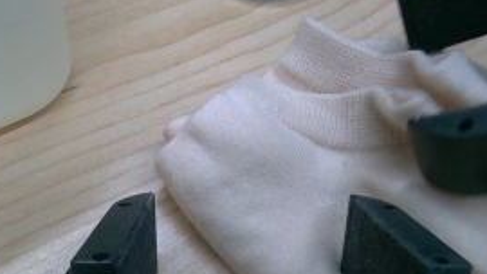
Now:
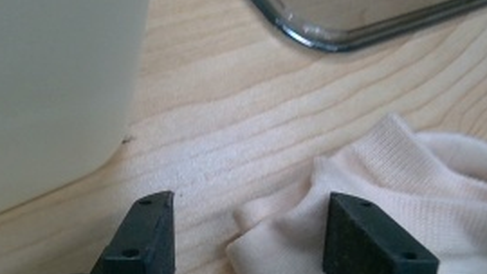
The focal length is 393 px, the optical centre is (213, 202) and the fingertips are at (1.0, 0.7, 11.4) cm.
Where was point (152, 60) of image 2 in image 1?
[99, 21]
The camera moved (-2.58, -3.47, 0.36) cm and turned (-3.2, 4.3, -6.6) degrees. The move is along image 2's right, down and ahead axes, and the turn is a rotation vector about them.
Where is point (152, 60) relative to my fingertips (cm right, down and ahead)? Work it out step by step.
Match in image 1: (99, 21)
Lens distortion: small
Corrected for the turn = (99, 21) rotated by (3.2, -4.3, 6.6) degrees = (87, -25)
Parallax in y = -25 - 60 = -85 px
Pixels from centre = -25 - 202 = -227 px
Depth = (focal length × move down - pixels from centre × move ahead) / parallax = (393 × (-3.47) - (-227) × 0.36) / (-85) = (-1363.71 - (-81.72)) / (-85) = -1281.99 / (-85) = 15.1 cm
Right of the camera = (x - centre x) × depth / focal length = (152 - 213) × 15.1 / 393 = -2.3 cm
Down from the camera = (y - centre y) × depth / focal length = (60 - 202) × 15.1 / 393 = -5.5 cm
Offset = (right, down, depth) - fingertips = (-2.3, -5.5, 15.1) - (1.0, 0.7, 11.4) = (-3.3, -6.2, 3.7) cm
Would closing now pinch that exact spot? no
